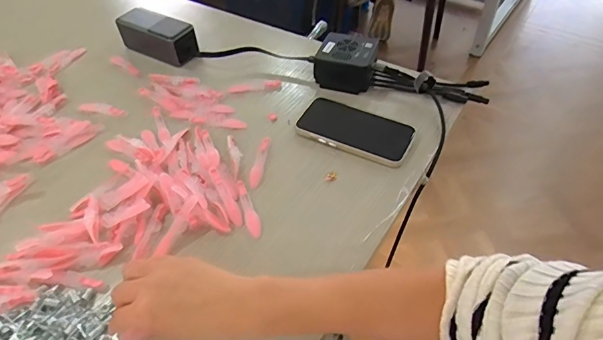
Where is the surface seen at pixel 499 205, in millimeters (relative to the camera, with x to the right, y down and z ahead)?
(636, 113, 1366)

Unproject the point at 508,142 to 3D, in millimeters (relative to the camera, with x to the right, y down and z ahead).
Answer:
(723, -97, 1489)

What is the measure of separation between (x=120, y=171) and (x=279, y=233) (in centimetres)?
21.8

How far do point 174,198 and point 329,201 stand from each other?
0.572ft

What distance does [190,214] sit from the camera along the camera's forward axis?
17.91 inches

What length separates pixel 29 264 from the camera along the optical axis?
0.430m

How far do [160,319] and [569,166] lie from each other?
1535mm

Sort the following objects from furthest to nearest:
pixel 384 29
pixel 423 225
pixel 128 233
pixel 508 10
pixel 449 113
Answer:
pixel 508 10 > pixel 384 29 > pixel 423 225 > pixel 449 113 > pixel 128 233

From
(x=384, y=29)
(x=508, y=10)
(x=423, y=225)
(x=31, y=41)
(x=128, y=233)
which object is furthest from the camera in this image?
(x=508, y=10)

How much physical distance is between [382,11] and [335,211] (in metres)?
1.548

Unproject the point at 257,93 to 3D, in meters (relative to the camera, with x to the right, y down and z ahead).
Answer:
(-0.062, -0.108, 0.602)

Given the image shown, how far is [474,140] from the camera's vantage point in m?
1.521

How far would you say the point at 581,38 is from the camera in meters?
2.332

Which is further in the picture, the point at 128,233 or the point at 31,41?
the point at 31,41

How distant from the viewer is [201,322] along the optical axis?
1.078 feet

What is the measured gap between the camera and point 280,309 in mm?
336

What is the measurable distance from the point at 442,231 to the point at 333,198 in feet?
3.032

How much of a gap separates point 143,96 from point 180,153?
0.140 m

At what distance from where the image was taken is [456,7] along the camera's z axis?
2.167 meters

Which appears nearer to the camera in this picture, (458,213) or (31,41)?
(31,41)

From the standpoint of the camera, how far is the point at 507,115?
5.196ft

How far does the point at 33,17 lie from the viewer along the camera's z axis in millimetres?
996

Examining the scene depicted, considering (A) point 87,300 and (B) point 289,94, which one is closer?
(A) point 87,300
